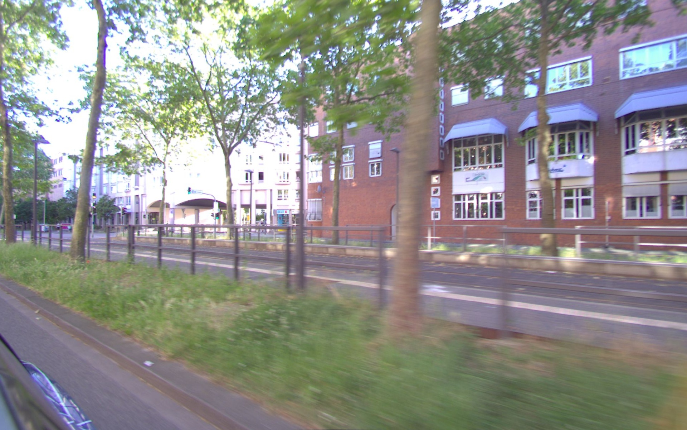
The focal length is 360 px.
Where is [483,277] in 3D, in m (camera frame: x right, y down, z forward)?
(3.57, 1.54, 8.79)

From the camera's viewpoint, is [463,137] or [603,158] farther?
[463,137]

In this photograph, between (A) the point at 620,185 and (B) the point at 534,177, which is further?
(B) the point at 534,177

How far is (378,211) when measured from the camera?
34.0 meters

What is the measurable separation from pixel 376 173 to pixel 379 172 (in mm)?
3695

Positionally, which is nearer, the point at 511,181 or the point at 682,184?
the point at 682,184

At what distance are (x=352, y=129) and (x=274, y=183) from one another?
2039 inches

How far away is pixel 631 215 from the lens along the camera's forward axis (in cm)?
2226

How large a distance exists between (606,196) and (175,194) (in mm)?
54845

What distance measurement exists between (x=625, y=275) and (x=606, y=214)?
16991 mm

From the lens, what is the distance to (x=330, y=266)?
1149 cm

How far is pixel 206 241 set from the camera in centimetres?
2221

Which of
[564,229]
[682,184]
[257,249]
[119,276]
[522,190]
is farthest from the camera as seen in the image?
[522,190]

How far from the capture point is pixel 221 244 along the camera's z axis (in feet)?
69.3

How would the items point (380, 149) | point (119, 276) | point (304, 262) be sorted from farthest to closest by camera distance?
point (380, 149) > point (304, 262) > point (119, 276)

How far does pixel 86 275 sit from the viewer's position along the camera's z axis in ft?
25.9

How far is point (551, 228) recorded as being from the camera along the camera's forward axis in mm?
3289

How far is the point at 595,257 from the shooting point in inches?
444

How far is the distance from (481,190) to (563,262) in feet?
60.4

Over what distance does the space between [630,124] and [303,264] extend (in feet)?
75.0

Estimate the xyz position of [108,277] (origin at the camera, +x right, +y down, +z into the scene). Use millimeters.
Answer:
(-4755, 1279, 7383)

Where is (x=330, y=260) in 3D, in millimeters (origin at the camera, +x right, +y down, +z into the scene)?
(-304, 1711, 13471)

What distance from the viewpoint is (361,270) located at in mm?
10355
